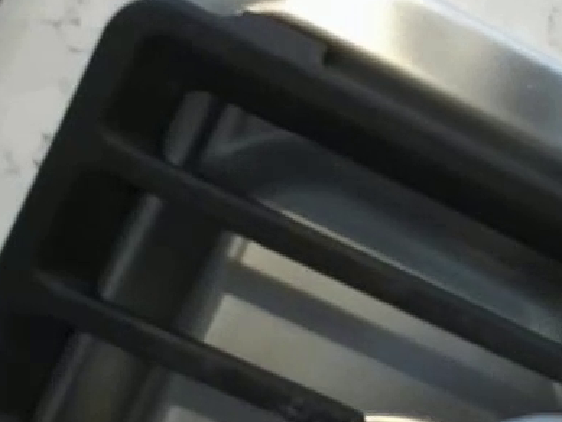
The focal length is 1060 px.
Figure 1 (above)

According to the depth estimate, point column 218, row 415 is 321 millimeters from the camera.
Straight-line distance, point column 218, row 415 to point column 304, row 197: 79 millimeters.
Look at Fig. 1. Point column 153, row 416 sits 322 millimeters from the camera.
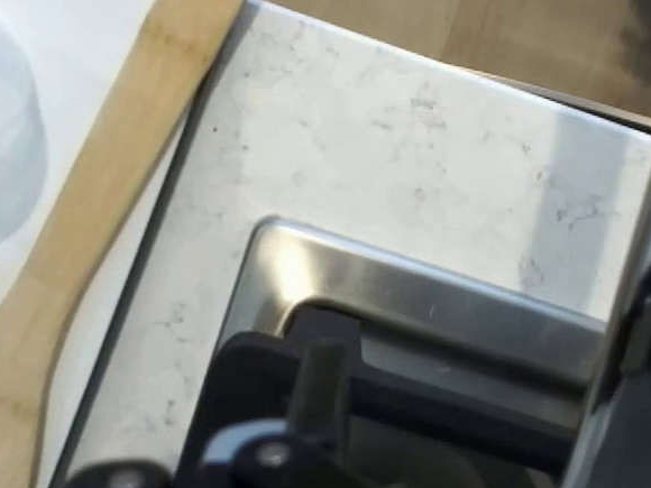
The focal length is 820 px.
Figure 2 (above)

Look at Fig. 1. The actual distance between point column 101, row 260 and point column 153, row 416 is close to 79 millimeters.
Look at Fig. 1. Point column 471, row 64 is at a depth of 289 millimeters.
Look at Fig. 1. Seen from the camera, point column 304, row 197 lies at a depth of 282 millimeters.
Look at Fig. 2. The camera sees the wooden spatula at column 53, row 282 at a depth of 296 millimeters.
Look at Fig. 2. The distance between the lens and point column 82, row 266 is 295 millimeters.
